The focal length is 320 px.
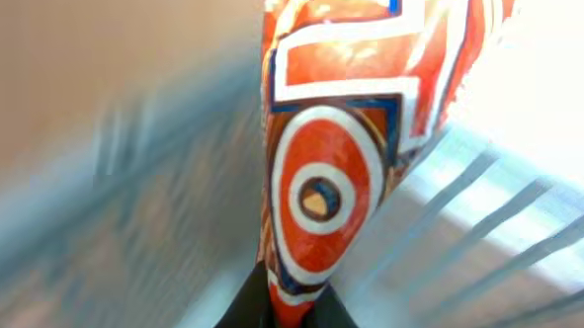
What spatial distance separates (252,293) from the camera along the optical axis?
71mm

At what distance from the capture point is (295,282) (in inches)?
2.62

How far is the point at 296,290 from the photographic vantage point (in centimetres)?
6.7

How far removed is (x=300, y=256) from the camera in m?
0.065

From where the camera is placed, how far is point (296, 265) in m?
0.066
